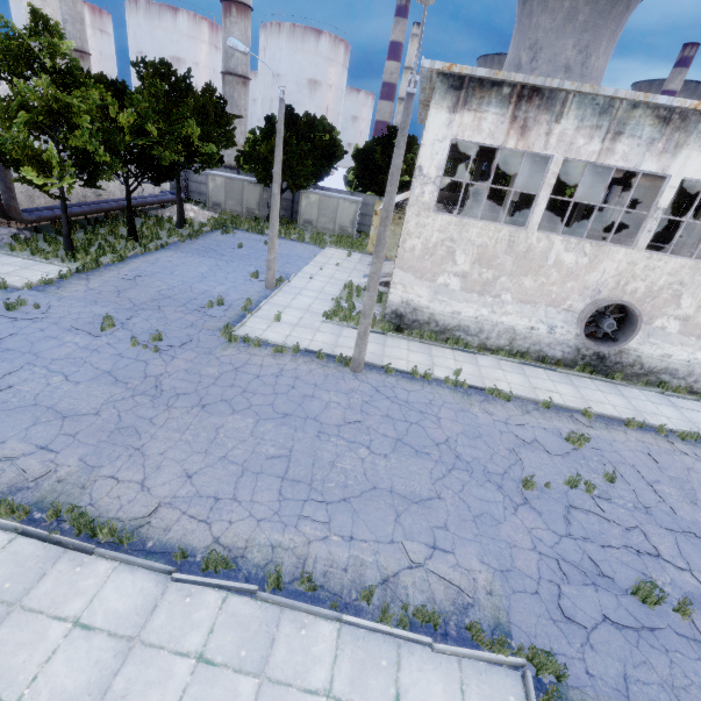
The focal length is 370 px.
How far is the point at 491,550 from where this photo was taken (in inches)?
315

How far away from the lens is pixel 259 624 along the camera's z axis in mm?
6043

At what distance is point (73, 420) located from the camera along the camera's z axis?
30.4ft

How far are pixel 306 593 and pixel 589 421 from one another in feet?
37.8

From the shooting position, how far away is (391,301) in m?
16.9

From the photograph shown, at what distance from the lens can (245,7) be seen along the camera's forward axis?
224ft

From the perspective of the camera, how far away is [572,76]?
78.6 m

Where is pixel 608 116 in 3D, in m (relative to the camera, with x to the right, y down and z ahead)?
(8.79, -7.97, 12.88)

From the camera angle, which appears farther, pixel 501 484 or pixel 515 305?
pixel 515 305

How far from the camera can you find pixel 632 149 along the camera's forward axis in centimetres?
1318

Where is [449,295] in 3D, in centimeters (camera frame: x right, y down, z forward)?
(431, -239, 1638)

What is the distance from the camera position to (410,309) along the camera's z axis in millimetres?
16932

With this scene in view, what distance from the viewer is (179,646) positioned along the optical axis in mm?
5600

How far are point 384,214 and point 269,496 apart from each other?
328 inches

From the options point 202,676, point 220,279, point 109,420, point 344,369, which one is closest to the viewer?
point 202,676

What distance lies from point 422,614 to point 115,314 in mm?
14542

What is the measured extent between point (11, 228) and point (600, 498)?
96.3ft

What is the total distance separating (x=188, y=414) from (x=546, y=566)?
30.5ft

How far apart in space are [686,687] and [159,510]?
987cm

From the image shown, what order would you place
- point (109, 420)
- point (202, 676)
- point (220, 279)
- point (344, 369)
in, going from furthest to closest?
point (220, 279)
point (344, 369)
point (109, 420)
point (202, 676)

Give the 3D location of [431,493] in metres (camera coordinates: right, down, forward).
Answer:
(1.98, 3.50, 9.12)

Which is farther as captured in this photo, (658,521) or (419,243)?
(419,243)

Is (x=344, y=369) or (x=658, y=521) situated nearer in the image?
(x=658, y=521)
